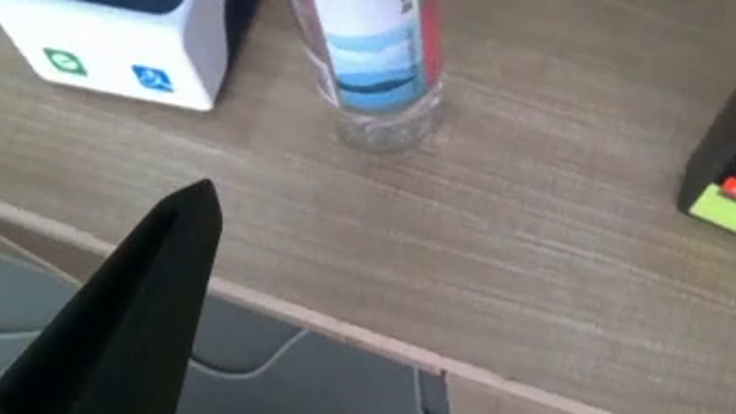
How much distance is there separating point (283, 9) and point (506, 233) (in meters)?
0.171

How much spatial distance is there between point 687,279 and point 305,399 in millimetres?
733

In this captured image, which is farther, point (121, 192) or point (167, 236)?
point (121, 192)

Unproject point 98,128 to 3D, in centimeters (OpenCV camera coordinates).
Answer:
(-13.5, -3.9, 37.1)

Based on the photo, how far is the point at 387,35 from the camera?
26.2 cm

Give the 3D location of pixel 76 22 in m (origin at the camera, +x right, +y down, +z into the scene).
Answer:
(-0.129, -0.082, 0.331)

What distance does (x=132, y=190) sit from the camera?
0.356m

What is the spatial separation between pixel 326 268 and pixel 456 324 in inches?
2.61

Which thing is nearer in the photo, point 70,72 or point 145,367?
point 145,367

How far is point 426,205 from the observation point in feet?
1.121

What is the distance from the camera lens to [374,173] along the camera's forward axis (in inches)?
13.80

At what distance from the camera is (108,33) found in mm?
331

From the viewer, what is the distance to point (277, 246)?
0.340 metres

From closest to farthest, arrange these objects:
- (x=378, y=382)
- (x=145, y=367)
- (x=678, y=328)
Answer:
(x=145, y=367) < (x=678, y=328) < (x=378, y=382)

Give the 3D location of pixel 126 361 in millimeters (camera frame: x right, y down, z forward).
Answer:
(-29, 19, 87)

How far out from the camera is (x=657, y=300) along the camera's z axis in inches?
12.38

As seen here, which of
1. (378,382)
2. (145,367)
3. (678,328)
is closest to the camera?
(145,367)

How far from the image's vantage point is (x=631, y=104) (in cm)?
35.2

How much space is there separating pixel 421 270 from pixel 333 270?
42 mm

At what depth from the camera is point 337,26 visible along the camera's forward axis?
0.256m

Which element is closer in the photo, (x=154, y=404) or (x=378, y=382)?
(x=154, y=404)

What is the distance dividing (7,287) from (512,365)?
93.1 centimetres

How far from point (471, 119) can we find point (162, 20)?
0.151 metres
